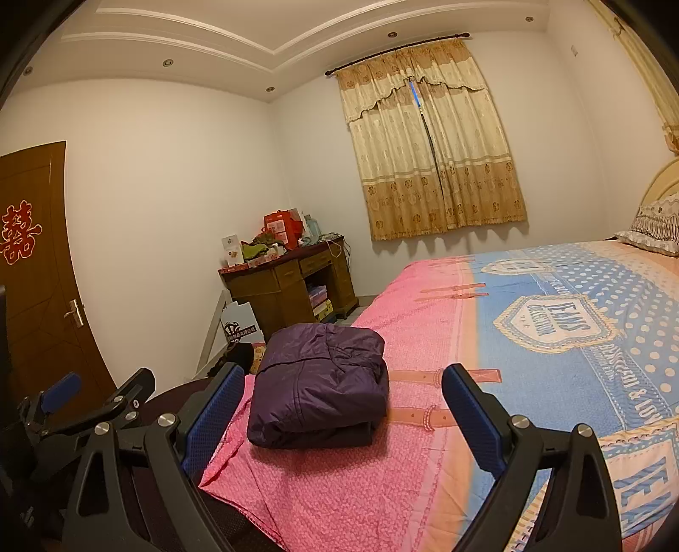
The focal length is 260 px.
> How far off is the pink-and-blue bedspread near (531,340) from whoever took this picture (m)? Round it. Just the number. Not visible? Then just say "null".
0.45
